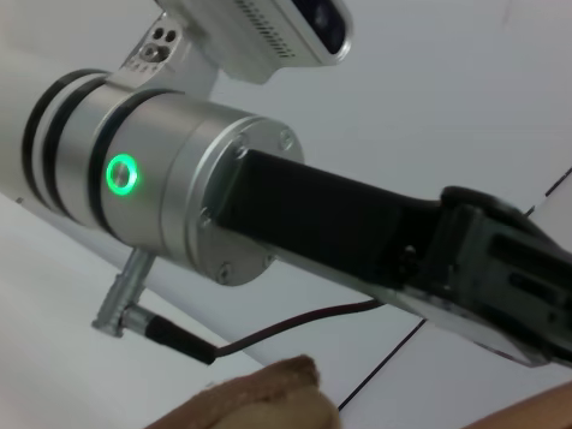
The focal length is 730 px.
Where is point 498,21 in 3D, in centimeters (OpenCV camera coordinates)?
(18.3, -16.7, 63.0)

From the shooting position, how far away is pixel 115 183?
20.0cm

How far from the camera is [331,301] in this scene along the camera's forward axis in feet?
2.43

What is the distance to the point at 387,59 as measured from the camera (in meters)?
0.65

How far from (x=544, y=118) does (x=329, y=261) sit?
0.53 m

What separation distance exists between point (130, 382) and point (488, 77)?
0.40 metres

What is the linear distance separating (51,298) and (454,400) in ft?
1.22

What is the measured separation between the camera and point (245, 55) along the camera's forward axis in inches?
9.02

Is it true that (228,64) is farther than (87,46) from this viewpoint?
No

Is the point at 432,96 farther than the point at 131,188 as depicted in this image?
Yes

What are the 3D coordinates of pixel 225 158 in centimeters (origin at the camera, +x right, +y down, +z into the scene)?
(-1.6, -1.5, 19.2)

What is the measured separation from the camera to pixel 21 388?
0.51m

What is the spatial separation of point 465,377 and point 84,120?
54.9 cm

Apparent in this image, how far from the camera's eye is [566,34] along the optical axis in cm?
62.8

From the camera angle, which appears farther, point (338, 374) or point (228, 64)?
point (338, 374)

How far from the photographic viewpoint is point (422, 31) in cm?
63.9

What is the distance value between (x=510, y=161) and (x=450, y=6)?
0.491 feet

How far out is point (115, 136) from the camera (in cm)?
20.1

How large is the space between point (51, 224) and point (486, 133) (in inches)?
16.56

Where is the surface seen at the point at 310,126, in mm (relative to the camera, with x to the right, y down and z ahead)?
(23, -82, 675)

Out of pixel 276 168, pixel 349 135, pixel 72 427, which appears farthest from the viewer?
pixel 349 135

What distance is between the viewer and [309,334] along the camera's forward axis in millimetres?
753

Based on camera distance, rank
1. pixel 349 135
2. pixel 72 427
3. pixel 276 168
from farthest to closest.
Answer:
1. pixel 349 135
2. pixel 72 427
3. pixel 276 168
